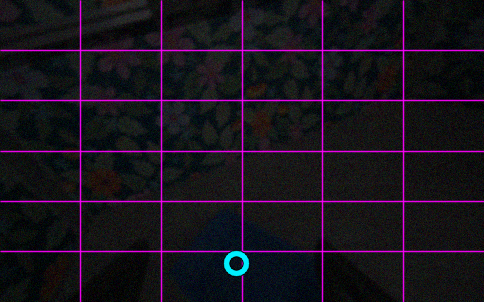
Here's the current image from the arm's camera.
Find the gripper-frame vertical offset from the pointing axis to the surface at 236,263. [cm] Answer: 20.9 down
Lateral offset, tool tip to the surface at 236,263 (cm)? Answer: 1.0 to the right
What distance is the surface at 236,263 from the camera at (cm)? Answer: 29.7
